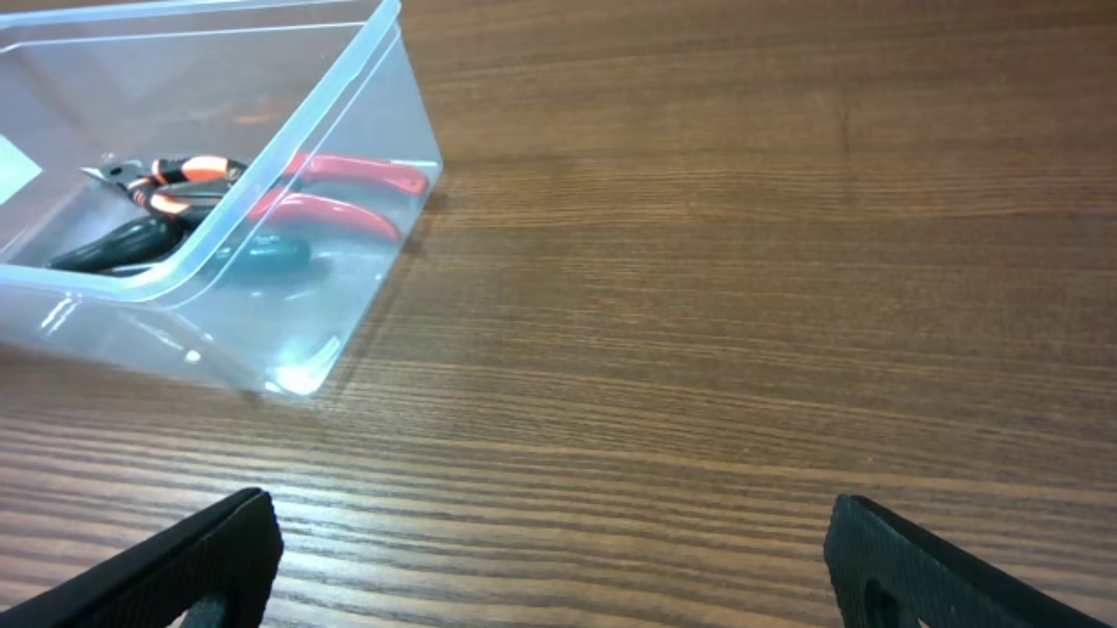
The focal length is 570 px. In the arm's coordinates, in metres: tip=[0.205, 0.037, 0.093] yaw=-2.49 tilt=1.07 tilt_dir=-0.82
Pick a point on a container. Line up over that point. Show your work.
Container: at (262, 81)
Where the gripper would land: (612, 616)
Error right in the image ≈ -0.190 m
Error up in the image ≈ 0.281 m
Image right, in the arm's axes = (cos(yaw), sin(yaw)) = (cos(-2.49), sin(-2.49)) = (-0.795, -0.606)
Image up, in the arm's axes = (-sin(yaw), cos(yaw)) = (0.606, -0.795)
Move = error right · image right + error up · image up = -0.190 · (-0.795, -0.606) + 0.281 · (0.606, -0.795) = (0.321, -0.108) m
New position = tip + move = (0.205, 0.037) + (0.321, -0.108) = (0.526, -0.071) m
Length of the move = √(0.321² + (-0.108)²) = 0.339 m
Lined up to begin with (within 0.02 m)? 0.339 ≥ 0.02, so no
